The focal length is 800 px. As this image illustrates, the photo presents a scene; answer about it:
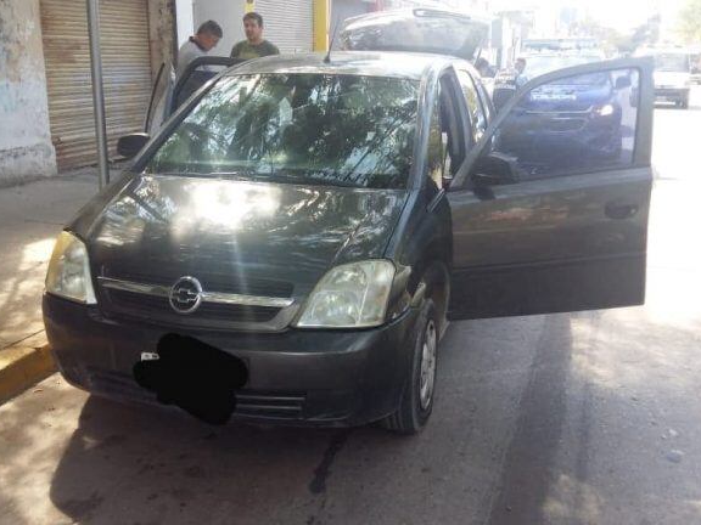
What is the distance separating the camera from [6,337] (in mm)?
4477

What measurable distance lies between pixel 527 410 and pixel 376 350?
1.29m

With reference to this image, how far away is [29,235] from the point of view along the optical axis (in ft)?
21.8

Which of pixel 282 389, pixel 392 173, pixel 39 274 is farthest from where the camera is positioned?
pixel 39 274

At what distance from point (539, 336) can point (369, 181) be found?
1988 millimetres

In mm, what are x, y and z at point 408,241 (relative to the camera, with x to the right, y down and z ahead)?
(246, -91, 3409)

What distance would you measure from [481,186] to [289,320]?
1455 millimetres

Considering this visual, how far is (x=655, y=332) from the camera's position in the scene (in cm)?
524

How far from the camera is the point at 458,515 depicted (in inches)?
123

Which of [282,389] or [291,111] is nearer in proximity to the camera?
[282,389]

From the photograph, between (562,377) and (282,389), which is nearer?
(282,389)

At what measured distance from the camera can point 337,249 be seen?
3250 millimetres

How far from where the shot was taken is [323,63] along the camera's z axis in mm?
4646

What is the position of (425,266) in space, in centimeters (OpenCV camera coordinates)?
(34, 2, 359)

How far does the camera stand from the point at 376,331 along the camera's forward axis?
10.3ft

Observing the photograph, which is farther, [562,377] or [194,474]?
[562,377]

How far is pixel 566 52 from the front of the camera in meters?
18.5

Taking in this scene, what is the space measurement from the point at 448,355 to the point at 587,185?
1.33m

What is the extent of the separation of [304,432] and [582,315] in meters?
2.67

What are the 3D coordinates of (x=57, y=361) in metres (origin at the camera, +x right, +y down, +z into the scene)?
(-1.27, 0.43, 3.44)

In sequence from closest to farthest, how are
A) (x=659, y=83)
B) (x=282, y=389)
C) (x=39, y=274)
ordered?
(x=282, y=389)
(x=39, y=274)
(x=659, y=83)

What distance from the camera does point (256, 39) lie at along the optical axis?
26.6 ft

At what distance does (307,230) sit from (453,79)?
6.24 feet
